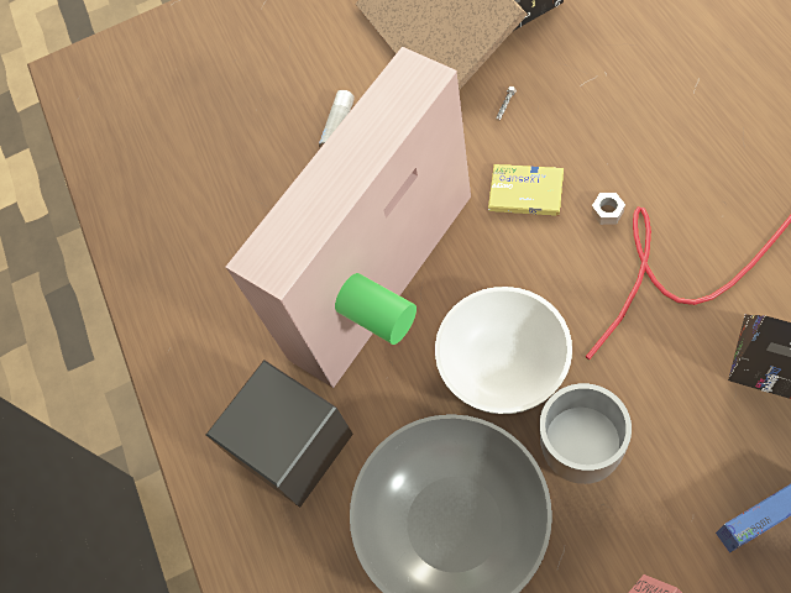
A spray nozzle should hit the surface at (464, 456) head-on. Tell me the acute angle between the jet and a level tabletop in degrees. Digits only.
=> 56
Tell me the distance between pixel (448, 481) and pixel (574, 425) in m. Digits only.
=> 0.086
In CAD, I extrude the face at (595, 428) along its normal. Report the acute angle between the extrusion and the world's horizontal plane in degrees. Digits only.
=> 90
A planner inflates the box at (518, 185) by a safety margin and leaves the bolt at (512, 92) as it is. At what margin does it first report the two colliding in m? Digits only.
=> 0.042
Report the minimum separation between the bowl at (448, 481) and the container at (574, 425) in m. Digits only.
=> 0.010
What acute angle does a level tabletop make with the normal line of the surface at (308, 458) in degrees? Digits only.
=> 0
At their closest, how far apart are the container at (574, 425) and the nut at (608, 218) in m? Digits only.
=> 0.133
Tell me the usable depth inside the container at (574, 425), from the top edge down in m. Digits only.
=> 0.033
